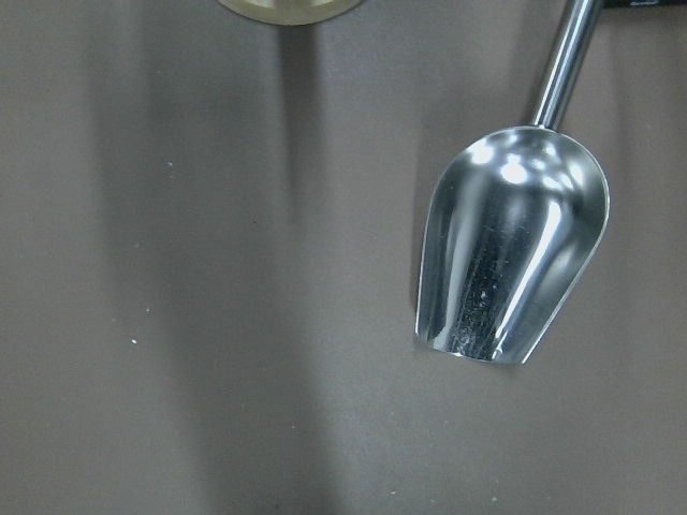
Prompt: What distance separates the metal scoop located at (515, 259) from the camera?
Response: The depth of the metal scoop located at (515, 259) is 0.292 m.

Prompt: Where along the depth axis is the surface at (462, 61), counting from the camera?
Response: Measured from the camera, the surface at (462, 61) is 0.306 m away.

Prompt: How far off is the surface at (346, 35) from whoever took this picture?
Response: The camera sees the surface at (346, 35) at a depth of 0.306 m.

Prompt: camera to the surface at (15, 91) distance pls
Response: From where the picture was taken, the surface at (15, 91) is about 0.313 m away.

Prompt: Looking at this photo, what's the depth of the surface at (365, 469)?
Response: The camera's distance to the surface at (365, 469) comes out to 0.335 m.

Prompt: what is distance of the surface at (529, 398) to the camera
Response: The estimated depth of the surface at (529, 398) from the camera is 0.327 m.

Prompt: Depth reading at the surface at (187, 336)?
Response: The surface at (187, 336) has a depth from the camera of 0.328 m.

